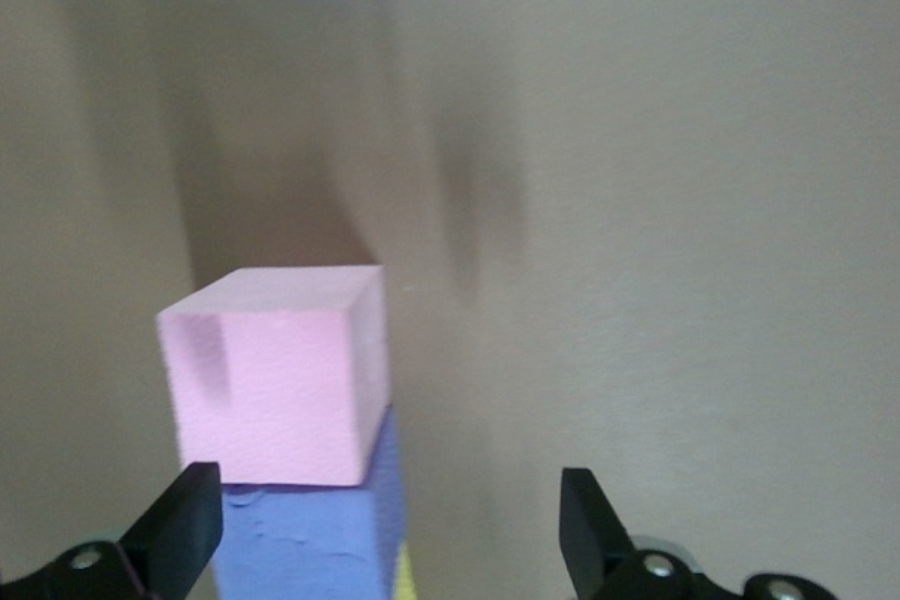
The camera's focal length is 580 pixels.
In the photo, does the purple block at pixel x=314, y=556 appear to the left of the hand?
Yep
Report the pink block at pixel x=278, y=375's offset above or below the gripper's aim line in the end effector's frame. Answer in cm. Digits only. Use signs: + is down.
-3.2
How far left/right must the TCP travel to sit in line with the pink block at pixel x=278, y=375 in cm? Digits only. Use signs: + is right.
-3.5
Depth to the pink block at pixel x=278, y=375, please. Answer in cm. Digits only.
17.5
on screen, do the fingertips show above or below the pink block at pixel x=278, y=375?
Below
